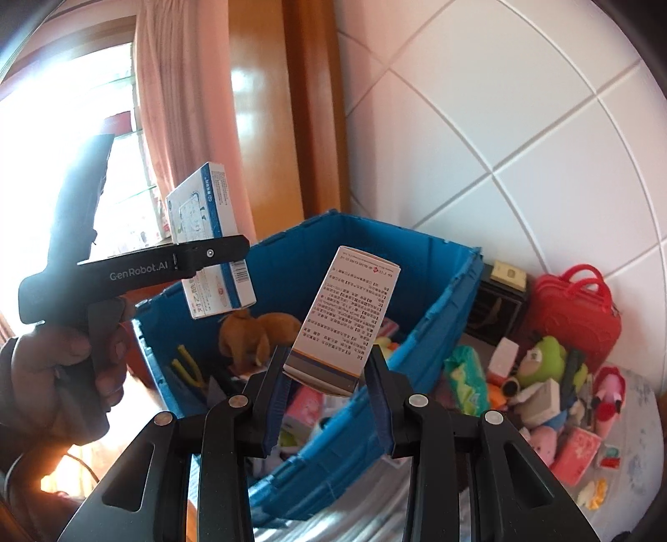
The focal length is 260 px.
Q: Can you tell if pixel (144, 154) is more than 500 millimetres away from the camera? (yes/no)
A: Yes
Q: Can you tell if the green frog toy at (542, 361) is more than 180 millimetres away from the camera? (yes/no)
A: Yes
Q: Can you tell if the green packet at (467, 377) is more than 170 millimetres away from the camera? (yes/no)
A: Yes
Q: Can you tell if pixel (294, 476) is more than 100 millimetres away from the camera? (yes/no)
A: Yes
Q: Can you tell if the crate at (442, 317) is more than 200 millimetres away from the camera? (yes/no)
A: Yes
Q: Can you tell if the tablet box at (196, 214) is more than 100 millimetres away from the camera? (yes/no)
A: Yes
